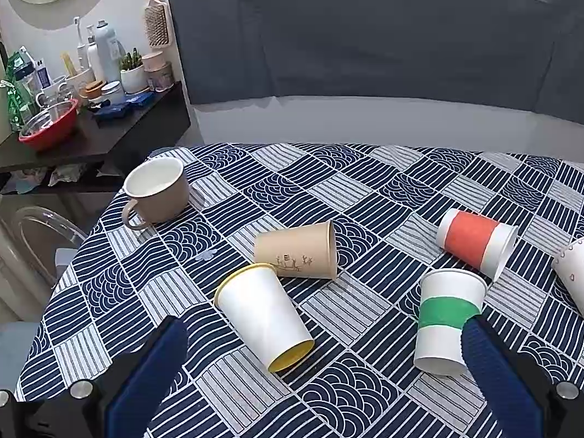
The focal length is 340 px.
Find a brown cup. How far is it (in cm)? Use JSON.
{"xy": [298, 250], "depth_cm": 36.1}
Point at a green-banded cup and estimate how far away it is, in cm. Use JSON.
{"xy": [447, 319], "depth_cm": 28.6}
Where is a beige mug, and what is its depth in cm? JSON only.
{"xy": [155, 194], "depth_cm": 42.6}
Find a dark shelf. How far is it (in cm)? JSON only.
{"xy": [88, 140], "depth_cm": 58.1}
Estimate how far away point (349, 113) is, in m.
0.813
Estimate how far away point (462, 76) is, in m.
0.705
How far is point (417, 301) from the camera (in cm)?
37.0
